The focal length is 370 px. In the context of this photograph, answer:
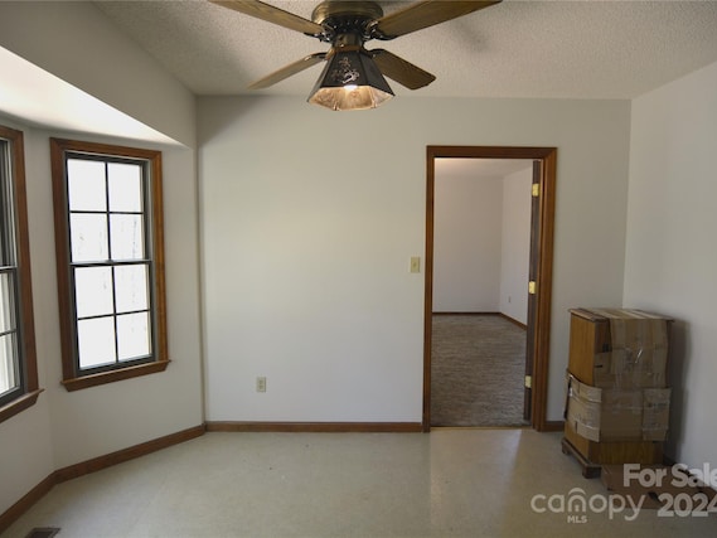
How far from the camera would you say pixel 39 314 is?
2079 mm

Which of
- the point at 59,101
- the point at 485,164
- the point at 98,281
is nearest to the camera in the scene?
the point at 59,101

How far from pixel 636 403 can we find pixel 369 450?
169 centimetres

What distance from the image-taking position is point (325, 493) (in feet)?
7.12

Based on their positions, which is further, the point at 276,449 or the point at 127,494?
the point at 276,449

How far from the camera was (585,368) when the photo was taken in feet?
7.75

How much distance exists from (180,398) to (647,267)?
3.38 metres

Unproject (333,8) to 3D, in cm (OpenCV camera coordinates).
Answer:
(-10, -99, 142)

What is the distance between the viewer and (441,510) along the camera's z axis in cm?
205

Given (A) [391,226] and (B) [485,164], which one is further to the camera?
(B) [485,164]

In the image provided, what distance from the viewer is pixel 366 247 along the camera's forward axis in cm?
275

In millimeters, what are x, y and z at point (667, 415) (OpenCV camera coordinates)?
(1847, 876, 2288)

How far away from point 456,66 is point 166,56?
1633 millimetres

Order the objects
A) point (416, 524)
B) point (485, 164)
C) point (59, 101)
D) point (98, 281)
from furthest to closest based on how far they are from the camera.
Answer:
point (485, 164)
point (98, 281)
point (416, 524)
point (59, 101)

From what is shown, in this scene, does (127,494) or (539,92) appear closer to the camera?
(127,494)

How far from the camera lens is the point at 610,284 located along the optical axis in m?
2.83

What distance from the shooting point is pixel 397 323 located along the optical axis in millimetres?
2798

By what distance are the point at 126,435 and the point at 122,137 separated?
6.24 feet

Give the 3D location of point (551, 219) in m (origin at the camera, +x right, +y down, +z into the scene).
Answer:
(1.40, -0.36, 2.76)

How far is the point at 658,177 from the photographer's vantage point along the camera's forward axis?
8.24 ft

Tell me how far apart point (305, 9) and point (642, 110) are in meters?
2.42

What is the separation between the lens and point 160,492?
215 centimetres

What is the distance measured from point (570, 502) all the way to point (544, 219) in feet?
5.90
